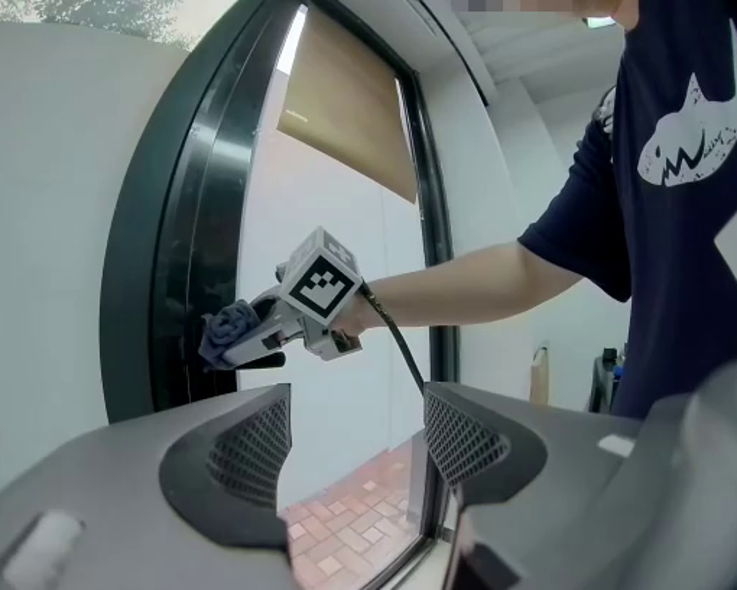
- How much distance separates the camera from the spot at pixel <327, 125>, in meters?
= 0.511
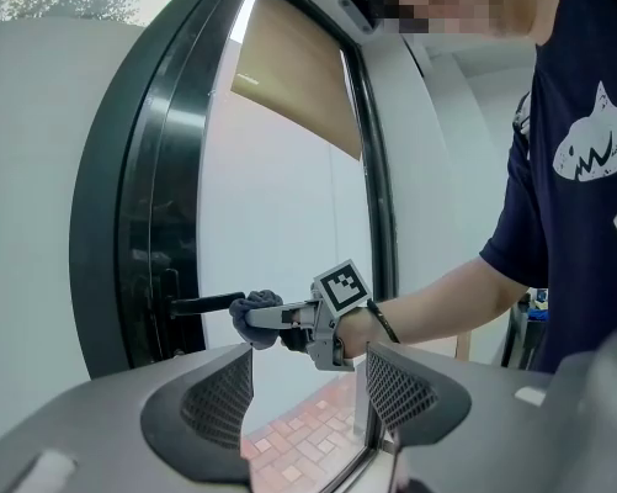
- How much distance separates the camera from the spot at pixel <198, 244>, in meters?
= 0.305
